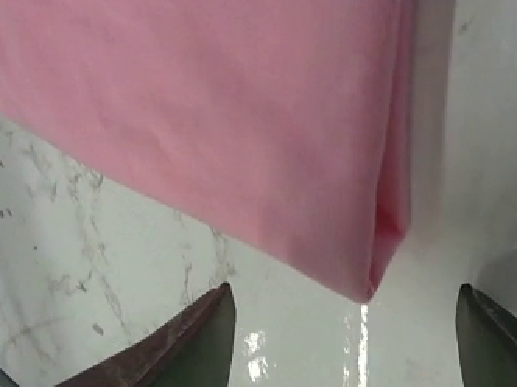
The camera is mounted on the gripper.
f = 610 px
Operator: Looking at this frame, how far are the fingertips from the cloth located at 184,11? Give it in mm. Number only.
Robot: 90
